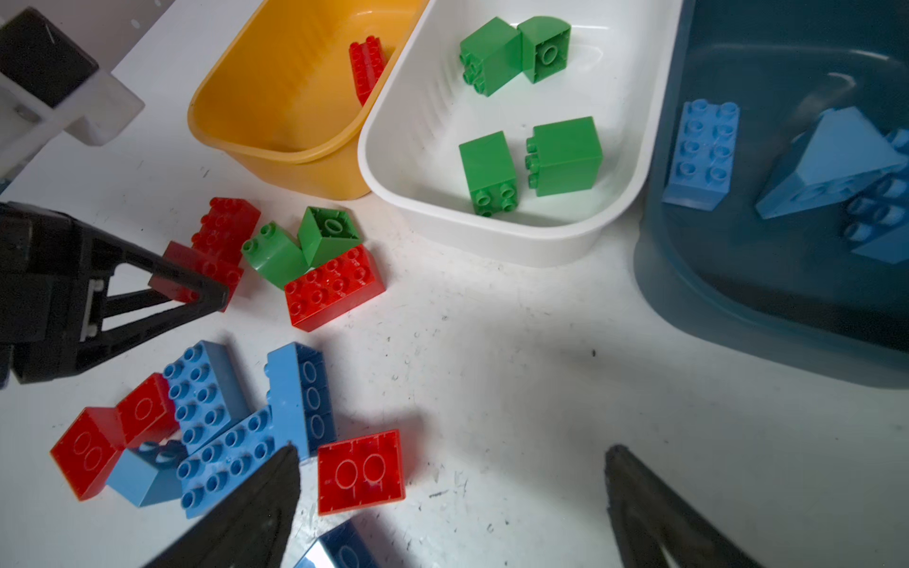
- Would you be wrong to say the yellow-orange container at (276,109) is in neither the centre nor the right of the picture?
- No.
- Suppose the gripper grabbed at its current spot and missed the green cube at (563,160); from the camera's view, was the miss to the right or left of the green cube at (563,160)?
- Left.
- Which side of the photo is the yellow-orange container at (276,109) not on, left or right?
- Right.
